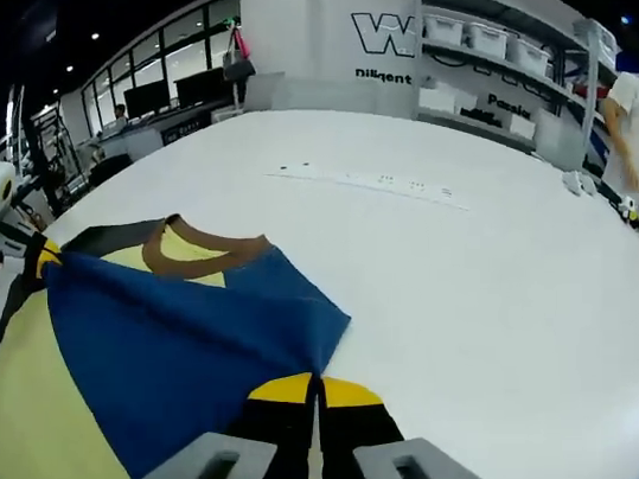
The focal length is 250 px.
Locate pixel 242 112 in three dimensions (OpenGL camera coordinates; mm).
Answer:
(-701, 1204, -2040)

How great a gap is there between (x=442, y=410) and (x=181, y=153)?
62.5 centimetres

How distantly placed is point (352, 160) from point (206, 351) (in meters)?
0.34

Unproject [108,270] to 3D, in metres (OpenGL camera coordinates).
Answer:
(-0.179, -0.022, -0.155)

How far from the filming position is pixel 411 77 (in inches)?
74.04

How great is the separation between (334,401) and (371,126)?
2.174 ft

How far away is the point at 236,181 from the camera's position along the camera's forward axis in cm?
32.6

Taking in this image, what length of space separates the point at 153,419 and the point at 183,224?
0.20 m

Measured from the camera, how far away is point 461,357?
123mm

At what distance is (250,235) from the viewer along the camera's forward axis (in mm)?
223

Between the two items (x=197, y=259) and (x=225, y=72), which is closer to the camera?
(x=197, y=259)

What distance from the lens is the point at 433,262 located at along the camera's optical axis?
0.626ft

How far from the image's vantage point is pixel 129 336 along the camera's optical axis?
0.409 feet

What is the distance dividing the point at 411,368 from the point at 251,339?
0.09 metres

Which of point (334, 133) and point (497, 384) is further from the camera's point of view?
point (334, 133)

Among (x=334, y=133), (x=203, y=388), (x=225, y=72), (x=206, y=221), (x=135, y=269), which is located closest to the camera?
(x=203, y=388)

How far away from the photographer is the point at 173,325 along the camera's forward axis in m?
0.13

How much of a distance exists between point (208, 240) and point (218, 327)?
0.11 m

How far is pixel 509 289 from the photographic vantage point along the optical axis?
163mm

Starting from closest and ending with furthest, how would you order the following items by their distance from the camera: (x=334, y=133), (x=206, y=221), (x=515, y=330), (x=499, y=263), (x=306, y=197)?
1. (x=515, y=330)
2. (x=499, y=263)
3. (x=206, y=221)
4. (x=306, y=197)
5. (x=334, y=133)

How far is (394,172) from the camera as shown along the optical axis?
13.41 inches

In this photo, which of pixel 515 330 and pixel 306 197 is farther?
pixel 306 197

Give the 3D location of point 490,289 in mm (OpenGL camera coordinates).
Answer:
(138, -37, -165)
